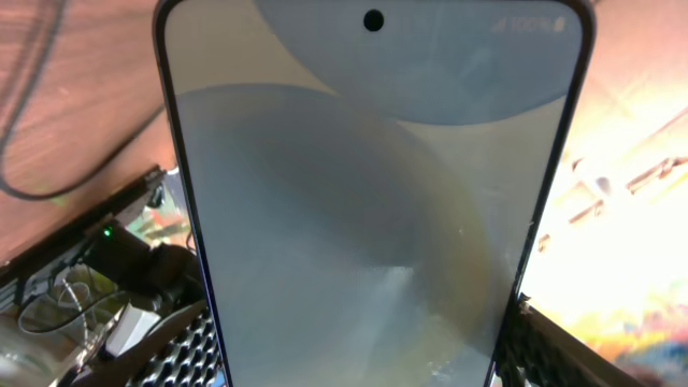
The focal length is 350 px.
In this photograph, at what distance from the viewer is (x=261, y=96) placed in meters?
0.066

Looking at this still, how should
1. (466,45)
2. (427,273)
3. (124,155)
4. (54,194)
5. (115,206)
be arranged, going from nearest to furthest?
1. (466,45)
2. (427,273)
3. (54,194)
4. (124,155)
5. (115,206)

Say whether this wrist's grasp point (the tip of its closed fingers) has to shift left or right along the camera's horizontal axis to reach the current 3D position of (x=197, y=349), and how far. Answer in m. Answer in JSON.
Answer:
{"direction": "left", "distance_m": 0.034}

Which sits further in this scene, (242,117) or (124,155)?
(124,155)

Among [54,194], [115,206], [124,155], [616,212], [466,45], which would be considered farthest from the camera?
[616,212]

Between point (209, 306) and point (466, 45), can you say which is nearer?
point (466, 45)

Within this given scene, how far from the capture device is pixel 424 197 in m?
0.074

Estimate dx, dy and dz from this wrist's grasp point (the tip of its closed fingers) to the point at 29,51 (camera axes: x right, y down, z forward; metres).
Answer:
(-0.202, -0.126, 0.127)

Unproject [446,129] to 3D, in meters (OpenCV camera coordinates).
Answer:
(0.020, -0.013, 0.068)

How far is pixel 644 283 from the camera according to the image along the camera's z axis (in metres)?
0.939

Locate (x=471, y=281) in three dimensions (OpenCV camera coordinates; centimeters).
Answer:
(2.9, 2.0, 8.1)

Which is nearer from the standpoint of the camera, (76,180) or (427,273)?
(427,273)

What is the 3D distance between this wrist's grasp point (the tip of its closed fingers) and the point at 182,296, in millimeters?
430

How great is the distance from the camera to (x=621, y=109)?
2.507ft

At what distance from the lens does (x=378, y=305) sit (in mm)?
87

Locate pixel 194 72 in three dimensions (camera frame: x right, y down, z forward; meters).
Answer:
(-0.028, -0.023, 0.064)

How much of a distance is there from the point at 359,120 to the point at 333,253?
3.1 cm

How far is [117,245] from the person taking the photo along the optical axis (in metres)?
0.446

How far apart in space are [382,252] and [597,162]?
3.163 feet

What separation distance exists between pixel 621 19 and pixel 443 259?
884mm

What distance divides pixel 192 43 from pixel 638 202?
108.4cm

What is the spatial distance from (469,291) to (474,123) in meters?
0.040

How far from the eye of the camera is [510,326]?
0.268 feet

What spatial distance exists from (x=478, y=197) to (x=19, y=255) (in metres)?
0.493

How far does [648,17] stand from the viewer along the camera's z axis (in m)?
0.680

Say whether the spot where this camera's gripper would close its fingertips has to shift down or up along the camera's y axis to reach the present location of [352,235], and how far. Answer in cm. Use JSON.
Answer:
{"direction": "up", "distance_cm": 2.4}

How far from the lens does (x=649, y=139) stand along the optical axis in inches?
30.76
